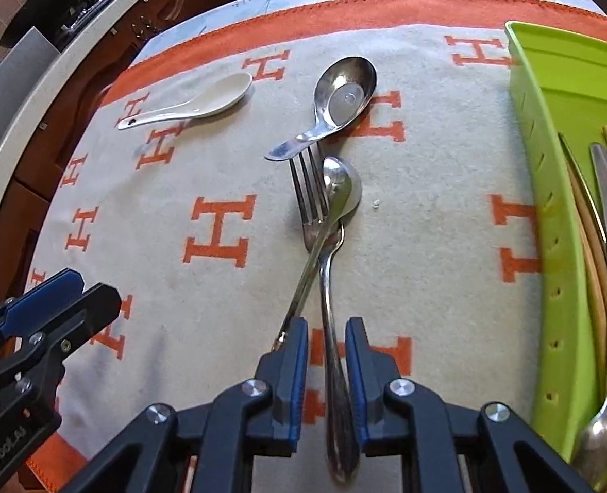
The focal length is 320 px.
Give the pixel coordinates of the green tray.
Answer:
(582, 70)

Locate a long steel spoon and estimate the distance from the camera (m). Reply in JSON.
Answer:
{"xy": [324, 225], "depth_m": 0.151}

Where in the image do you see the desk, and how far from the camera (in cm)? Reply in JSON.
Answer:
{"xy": [427, 250], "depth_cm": 13.7}

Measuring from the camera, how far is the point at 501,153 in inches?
5.50

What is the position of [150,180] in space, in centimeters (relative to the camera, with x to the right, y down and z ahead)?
(-12.3, -5.2, 22.7)

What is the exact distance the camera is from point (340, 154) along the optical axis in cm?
17.3

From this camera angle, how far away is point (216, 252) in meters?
0.177

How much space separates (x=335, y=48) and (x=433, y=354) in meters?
0.227

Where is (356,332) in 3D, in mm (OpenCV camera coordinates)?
(19, 31, 110)

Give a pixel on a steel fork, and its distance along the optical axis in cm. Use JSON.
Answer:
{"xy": [328, 302], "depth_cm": 14.1}

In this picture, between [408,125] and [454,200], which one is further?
[408,125]

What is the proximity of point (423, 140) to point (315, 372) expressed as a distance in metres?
0.133

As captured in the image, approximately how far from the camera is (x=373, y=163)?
0.163 meters

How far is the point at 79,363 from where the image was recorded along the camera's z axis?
0.190 m

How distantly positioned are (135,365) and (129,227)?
10.4 cm

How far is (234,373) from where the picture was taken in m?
0.147

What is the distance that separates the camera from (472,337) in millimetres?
116

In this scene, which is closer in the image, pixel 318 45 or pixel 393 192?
pixel 393 192

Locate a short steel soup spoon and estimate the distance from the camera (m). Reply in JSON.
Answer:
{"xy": [342, 95], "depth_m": 0.188}

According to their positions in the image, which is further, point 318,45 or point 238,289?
point 318,45

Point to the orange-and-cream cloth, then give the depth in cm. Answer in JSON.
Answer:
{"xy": [220, 302], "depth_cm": 16.4}

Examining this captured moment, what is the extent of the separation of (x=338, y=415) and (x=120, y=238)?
0.654ft

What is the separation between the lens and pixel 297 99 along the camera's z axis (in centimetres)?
20.3
